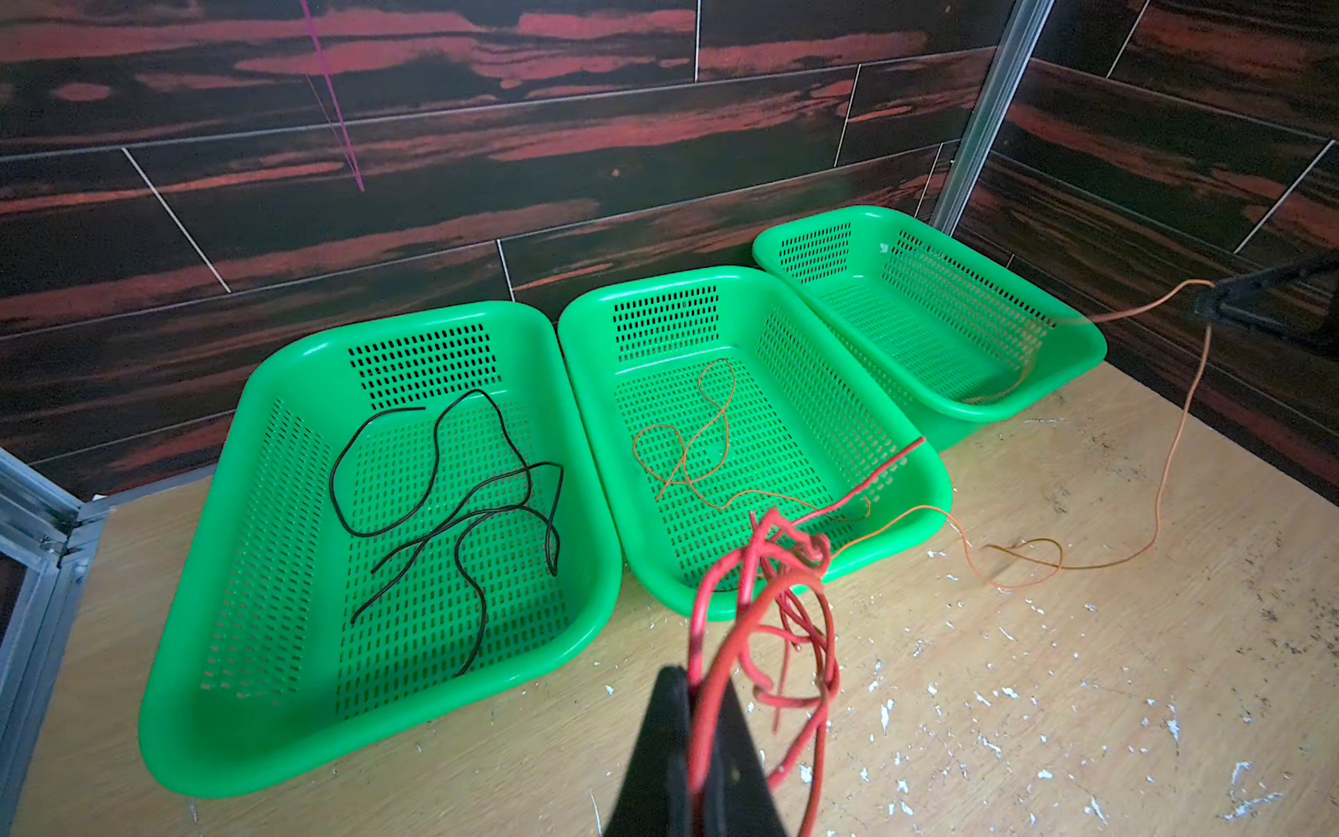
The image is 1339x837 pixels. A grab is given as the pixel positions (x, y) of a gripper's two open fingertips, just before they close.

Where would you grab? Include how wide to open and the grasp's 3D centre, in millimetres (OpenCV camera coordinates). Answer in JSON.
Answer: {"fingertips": [[390, 542], [423, 575]], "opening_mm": 49, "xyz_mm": [-250, 109, 411]}

